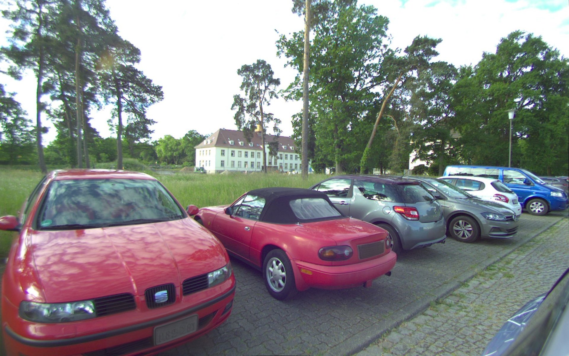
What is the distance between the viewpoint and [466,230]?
6891 mm

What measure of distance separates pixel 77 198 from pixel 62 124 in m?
53.2

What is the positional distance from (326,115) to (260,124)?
15866mm

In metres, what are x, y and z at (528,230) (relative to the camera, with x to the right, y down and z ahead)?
(6.98, 1.52, 8.29)

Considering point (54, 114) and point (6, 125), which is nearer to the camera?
point (54, 114)

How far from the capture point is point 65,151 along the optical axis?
4057cm

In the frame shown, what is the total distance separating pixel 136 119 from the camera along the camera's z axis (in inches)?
1706

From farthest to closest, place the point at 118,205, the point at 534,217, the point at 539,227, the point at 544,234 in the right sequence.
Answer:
the point at 534,217 → the point at 539,227 → the point at 544,234 → the point at 118,205

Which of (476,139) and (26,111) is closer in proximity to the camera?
(476,139)

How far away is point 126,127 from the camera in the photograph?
42900 millimetres

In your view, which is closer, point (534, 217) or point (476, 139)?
point (534, 217)

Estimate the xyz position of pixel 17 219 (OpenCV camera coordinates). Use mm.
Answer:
(-2410, 397, 2698)

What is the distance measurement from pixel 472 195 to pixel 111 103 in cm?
4144

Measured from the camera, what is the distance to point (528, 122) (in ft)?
157

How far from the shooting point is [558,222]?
33.6 ft

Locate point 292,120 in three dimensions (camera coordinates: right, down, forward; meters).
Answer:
(2.94, -13.34, 75.80)

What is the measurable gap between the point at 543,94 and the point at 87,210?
2713 inches

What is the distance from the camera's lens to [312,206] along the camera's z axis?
4.15 metres

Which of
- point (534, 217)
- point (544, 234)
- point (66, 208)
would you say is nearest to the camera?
point (66, 208)

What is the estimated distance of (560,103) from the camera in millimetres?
48322

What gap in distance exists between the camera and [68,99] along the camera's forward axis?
45491 mm

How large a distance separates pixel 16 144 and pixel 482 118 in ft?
355

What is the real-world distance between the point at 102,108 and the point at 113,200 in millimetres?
45760
